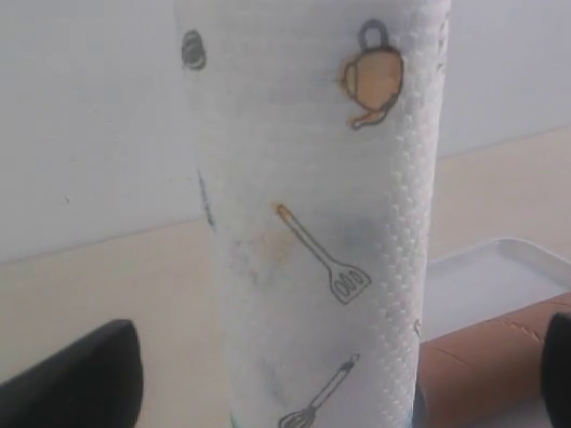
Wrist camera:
**Can you tell which is nearer the fingertips, the brown cardboard tube @ (479, 370) or the paper towel roll @ (316, 96)? Answer in a sentence.**
The closer one is the paper towel roll.

